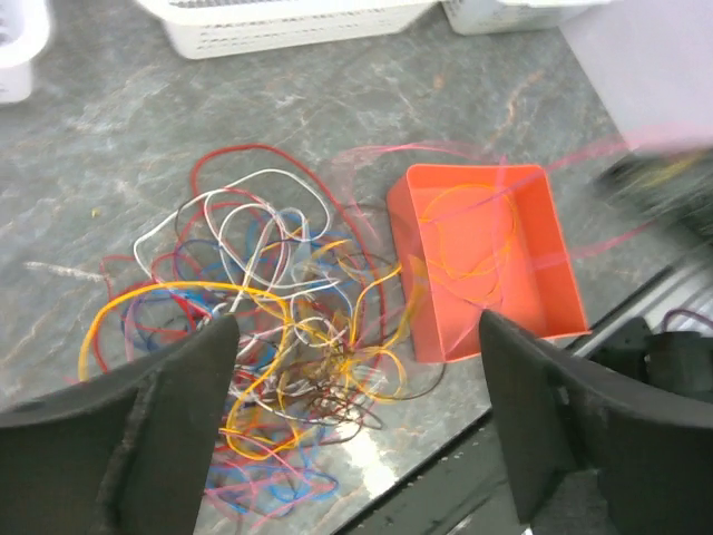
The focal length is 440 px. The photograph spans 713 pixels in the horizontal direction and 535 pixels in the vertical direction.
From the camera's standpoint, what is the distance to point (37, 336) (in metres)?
0.350

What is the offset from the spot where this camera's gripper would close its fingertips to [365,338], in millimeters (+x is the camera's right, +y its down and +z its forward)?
(5, 51, 294)

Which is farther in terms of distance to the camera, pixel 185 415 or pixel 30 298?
pixel 30 298

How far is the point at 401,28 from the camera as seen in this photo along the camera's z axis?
0.533 meters

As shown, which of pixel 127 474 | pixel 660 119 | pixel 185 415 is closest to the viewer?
pixel 127 474

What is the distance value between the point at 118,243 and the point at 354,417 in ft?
0.885

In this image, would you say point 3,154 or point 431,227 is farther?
point 431,227

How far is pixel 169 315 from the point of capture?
1.266 ft

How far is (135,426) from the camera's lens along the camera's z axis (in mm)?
82

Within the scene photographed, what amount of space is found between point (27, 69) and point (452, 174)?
15.52 inches

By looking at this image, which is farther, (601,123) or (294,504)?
(601,123)

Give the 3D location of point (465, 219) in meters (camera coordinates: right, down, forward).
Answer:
(0.121, -0.059, 0.518)

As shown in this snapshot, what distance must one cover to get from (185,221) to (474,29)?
0.451 m

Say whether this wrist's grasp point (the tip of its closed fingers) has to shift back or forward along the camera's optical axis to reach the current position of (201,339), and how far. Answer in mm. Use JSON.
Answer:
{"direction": "back", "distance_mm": 32}

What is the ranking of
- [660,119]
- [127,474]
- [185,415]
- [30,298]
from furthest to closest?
[660,119] > [30,298] > [185,415] > [127,474]

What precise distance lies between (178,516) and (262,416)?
302 millimetres

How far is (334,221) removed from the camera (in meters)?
0.462

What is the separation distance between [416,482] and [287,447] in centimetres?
13.5

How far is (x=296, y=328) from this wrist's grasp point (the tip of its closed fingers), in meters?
0.279

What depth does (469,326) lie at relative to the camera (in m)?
0.488

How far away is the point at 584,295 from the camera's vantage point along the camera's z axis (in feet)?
1.836

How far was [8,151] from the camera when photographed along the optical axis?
0.372 metres

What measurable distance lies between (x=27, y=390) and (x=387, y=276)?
1.078ft

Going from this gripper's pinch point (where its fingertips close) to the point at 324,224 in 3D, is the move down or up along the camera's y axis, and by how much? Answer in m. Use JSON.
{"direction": "up", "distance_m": 0.065}

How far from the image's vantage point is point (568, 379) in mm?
87

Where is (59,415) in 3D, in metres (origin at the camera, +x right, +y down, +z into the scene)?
(-0.047, 0.023, 0.067)

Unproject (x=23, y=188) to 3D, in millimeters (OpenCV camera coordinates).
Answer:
(-290, -69, 370)
